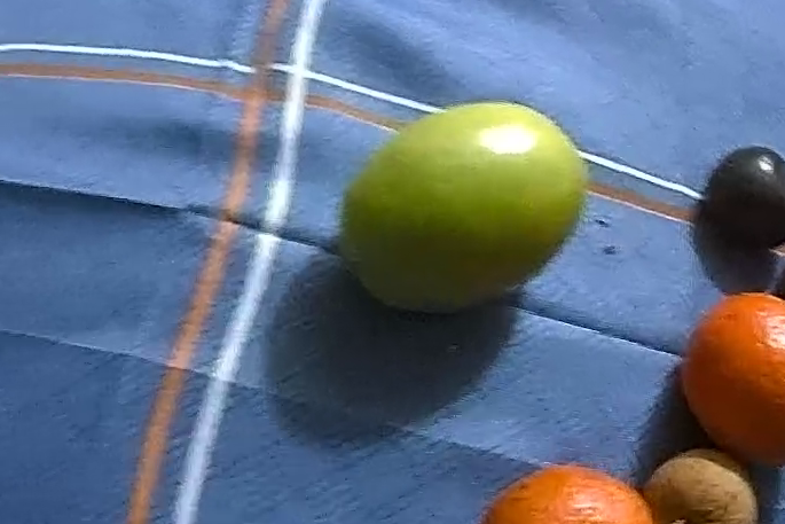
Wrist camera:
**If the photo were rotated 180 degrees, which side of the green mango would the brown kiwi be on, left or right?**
left

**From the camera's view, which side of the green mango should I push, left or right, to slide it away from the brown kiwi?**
right

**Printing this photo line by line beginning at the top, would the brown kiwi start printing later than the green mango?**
yes

